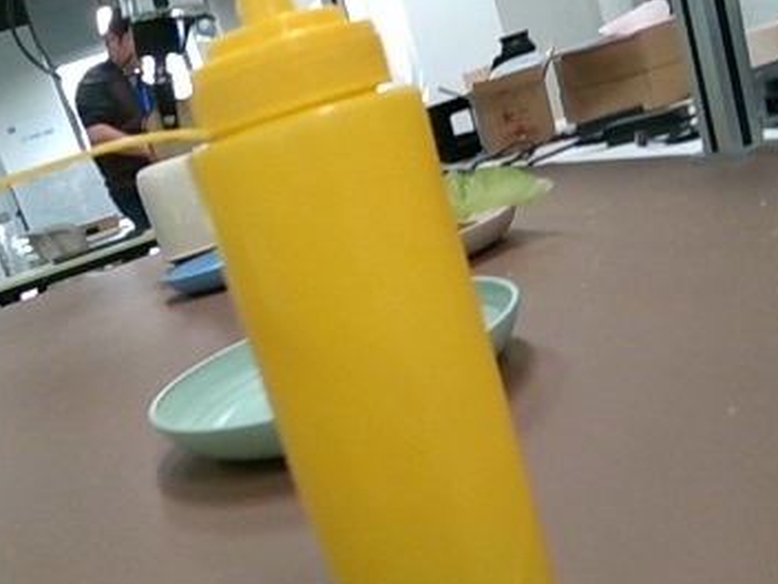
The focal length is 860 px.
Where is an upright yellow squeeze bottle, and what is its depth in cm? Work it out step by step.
Pixel: (370, 414)
Edges: (250, 341), (469, 274)
Span in pixels = √((469 − 250)² + (341 − 274)²) = 229 px
Actual span ≈ 4.4 cm
Distance = focal length × actual span ÷ span in pixels = 860 × 4.4 ÷ 229 = 16.5 cm
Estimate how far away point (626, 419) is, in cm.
31.4
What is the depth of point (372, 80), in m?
0.150
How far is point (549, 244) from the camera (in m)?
0.654
